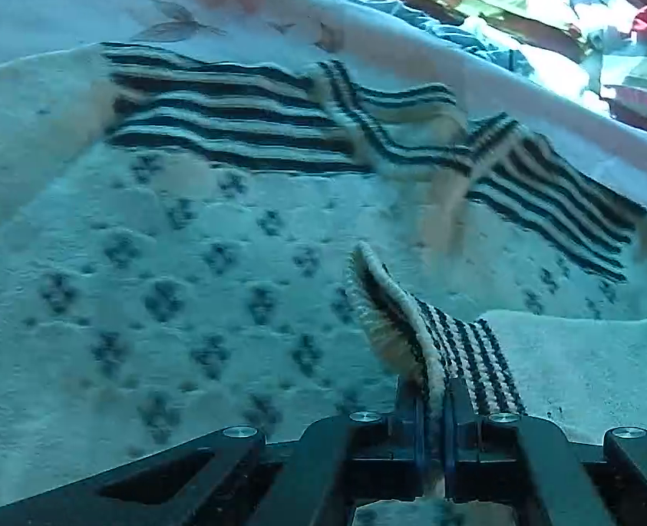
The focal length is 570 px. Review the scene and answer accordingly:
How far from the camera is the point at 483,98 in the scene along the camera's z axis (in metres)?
0.364

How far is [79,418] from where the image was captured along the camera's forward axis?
152 mm

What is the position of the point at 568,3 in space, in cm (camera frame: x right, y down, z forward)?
(61.5, -68.6, 128.7)

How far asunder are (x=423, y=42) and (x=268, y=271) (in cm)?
23.0

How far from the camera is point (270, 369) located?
18.8 cm

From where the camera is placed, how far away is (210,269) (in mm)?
204

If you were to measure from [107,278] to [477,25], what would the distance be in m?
0.988

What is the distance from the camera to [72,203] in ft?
0.637

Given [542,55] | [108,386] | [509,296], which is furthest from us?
[542,55]

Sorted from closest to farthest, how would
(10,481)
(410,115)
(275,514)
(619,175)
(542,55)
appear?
(275,514) → (10,481) → (410,115) → (619,175) → (542,55)

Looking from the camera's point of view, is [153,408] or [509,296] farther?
[509,296]

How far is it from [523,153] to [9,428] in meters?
0.302

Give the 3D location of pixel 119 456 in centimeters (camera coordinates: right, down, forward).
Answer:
(-6.0, 5.4, 15.0)

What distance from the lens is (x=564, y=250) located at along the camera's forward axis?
293 mm

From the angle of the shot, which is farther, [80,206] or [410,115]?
[410,115]

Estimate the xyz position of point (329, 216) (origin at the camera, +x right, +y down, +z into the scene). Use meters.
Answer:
(0.002, -0.020, 0.242)

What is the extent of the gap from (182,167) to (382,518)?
0.150 m

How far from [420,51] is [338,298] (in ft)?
0.710

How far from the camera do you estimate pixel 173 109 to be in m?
0.243

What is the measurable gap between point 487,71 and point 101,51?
0.261 metres

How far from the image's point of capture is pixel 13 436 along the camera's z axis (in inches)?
5.44

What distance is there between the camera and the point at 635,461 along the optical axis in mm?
77

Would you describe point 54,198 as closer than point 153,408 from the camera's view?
No
